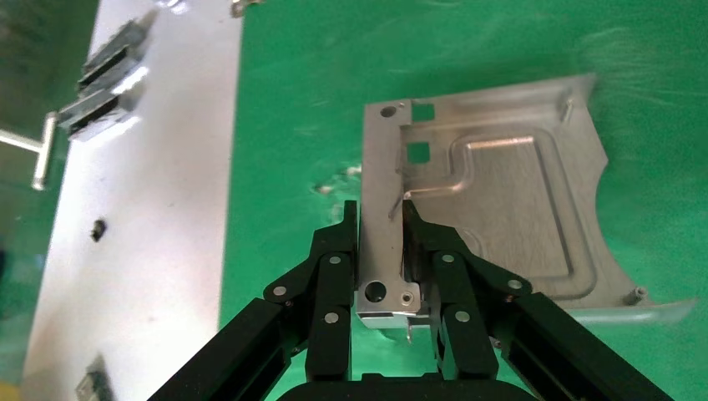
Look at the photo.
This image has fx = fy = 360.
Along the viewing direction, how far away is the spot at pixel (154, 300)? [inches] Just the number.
17.6
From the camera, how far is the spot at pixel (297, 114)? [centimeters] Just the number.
29.2
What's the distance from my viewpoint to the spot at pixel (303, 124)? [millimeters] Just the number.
288
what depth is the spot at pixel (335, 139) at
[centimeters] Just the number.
27.4
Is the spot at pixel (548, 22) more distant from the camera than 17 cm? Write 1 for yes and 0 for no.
1
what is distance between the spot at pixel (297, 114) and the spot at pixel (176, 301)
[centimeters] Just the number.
28.7
